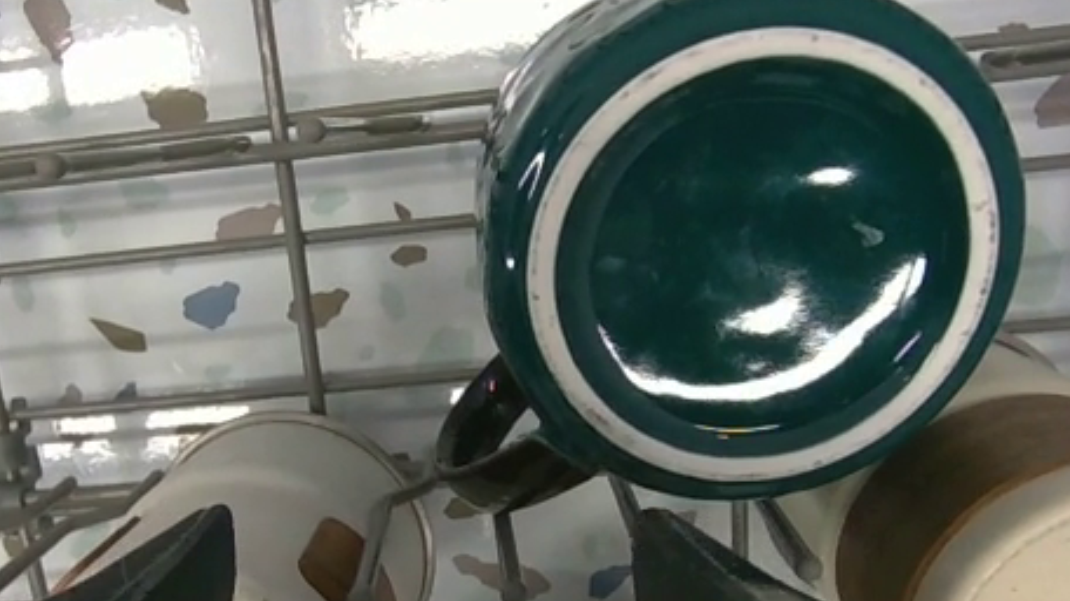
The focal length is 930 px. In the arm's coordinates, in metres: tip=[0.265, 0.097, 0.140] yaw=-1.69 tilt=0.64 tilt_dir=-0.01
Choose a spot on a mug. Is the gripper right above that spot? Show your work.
Mug: at (747, 193)
Where the gripper would land: (458, 427)
Gap right in the picture ≈ 0.047 m
Gap up in the picture ≈ 0.053 m
Picture right, in the arm's axes = (cos(yaw), sin(yaw)) = (cos(-1.69), sin(-1.69)) = (-0.119, -0.993)
Picture up, in the arm's axes = (-sin(yaw), cos(yaw)) = (0.993, -0.119)
Move = gap right × picture right + gap up × picture up = 0.047 × (-0.119, -0.993) + 0.053 × (0.993, -0.119) = (0.047, -0.053) m
Target = tip + move = (0.265, 0.097) + (0.047, -0.053) = (0.312, 0.044) m
Length of the move = √(0.047² + (-0.053)²) = 0.071 m
Lined up (within 0.02 m)? 0.071 ≥ 0.02, so no
